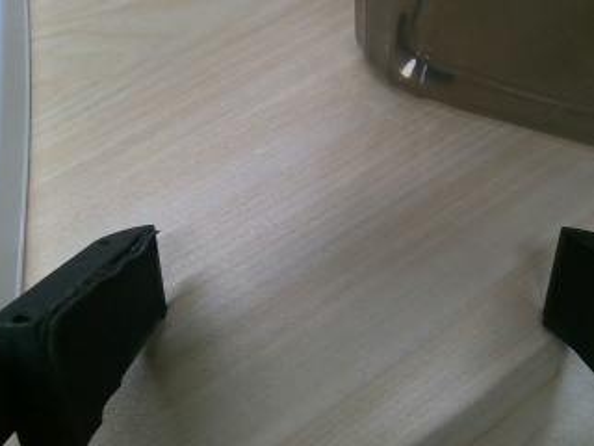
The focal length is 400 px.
[INFO] point (x=253, y=196) to point (x=585, y=262) depth separation: 4.4 centimeters.
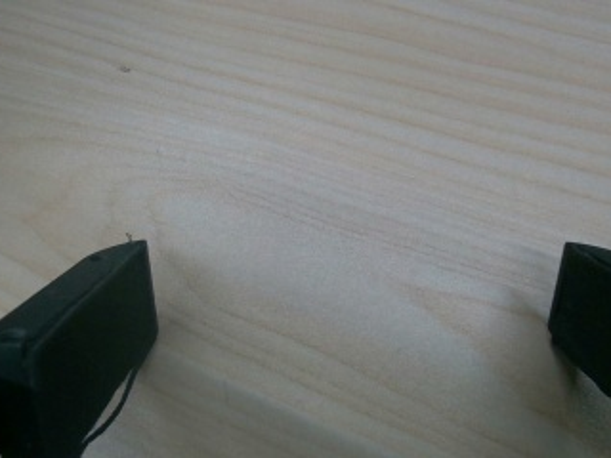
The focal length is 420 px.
[INFO] point (x=325, y=62) to point (x=201, y=428) depth separation: 4.9 centimeters.
